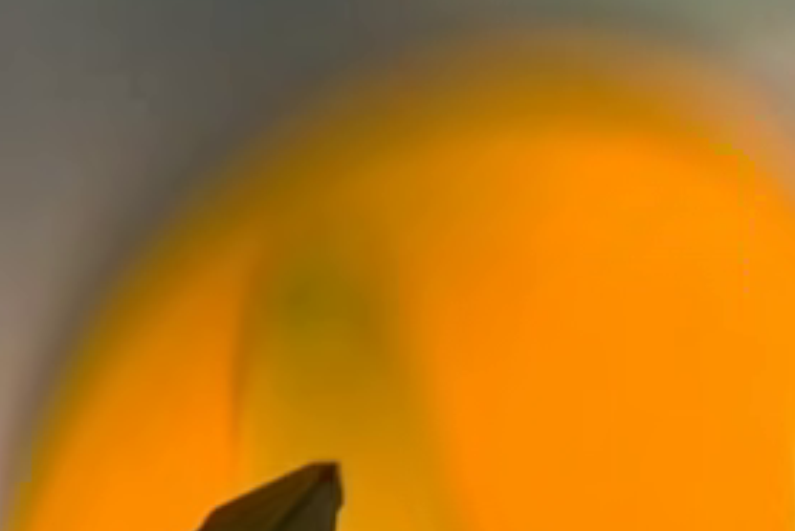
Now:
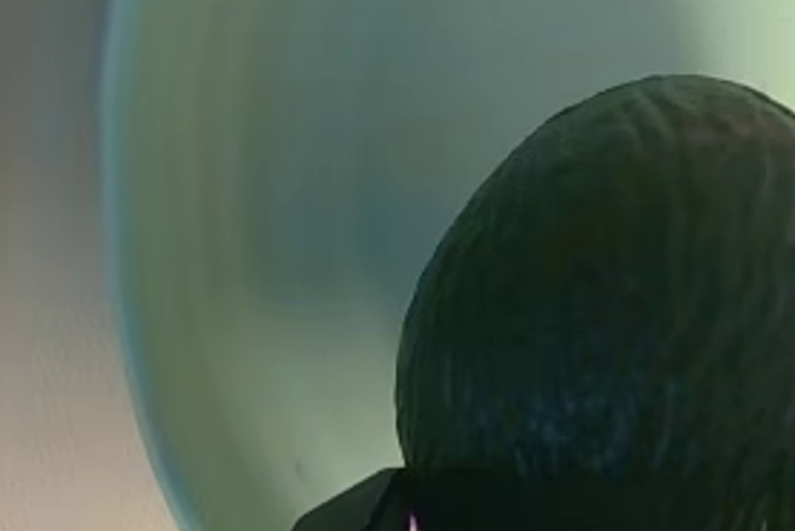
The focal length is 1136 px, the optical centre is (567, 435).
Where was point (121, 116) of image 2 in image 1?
out of view
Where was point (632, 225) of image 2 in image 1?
out of view
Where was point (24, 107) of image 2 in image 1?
out of view
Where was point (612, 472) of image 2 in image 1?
out of view
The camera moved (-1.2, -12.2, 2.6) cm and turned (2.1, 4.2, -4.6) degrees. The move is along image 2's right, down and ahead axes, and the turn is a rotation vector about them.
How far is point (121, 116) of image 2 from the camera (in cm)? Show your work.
In image 1: out of view, so can't triangulate
Depth by eye ≈ 12.2 cm
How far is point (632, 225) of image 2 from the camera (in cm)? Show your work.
In image 1: out of view, so can't triangulate
Depth by eye ≈ 10.1 cm
